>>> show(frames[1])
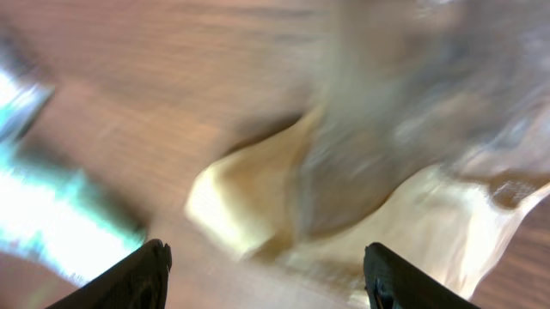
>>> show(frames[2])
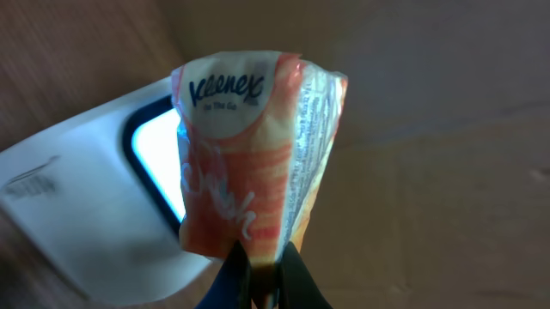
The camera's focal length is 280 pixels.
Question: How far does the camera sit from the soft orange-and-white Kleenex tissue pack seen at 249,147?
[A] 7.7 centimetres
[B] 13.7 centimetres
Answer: [A]

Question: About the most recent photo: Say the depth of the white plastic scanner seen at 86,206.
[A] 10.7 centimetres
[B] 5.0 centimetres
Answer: [A]

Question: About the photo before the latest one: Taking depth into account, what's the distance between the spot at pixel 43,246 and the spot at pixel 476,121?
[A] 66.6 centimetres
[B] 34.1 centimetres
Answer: [B]

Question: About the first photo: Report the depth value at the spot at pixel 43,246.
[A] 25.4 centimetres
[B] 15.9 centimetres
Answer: [A]

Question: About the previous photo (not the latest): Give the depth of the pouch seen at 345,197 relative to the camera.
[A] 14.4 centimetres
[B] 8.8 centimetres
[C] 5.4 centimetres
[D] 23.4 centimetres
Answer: [A]

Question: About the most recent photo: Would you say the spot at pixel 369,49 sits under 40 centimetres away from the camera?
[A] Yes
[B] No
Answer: [A]

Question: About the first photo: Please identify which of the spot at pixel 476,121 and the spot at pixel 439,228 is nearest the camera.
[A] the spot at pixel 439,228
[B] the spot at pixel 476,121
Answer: [B]

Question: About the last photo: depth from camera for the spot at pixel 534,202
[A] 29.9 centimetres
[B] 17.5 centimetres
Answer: [B]

